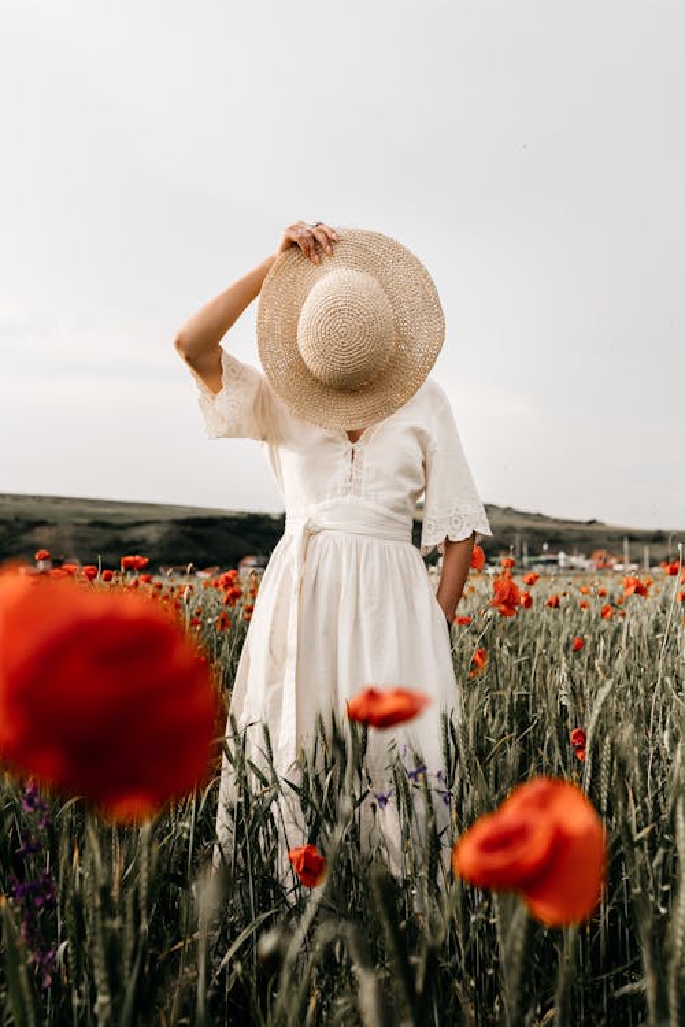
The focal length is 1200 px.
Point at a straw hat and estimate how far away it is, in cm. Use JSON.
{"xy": [348, 329], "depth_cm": 251.0}
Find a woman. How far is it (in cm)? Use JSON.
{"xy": [345, 490], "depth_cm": 265.4}
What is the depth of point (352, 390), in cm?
261.1
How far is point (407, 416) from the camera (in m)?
2.72
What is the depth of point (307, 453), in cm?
268.2
